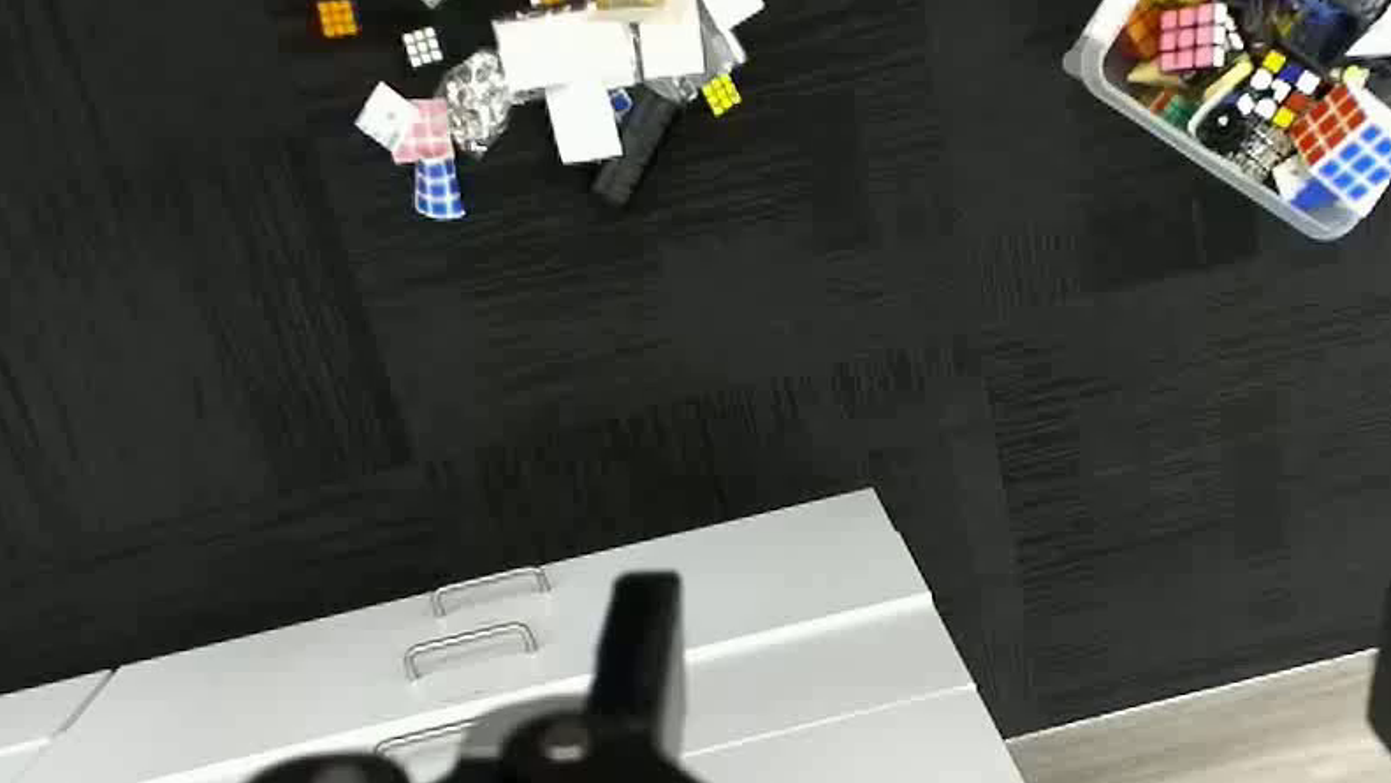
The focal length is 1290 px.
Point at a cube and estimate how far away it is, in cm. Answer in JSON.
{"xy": [1358, 157], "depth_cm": 130.5}
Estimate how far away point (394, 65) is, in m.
1.25
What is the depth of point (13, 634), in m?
1.41
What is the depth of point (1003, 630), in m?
1.55
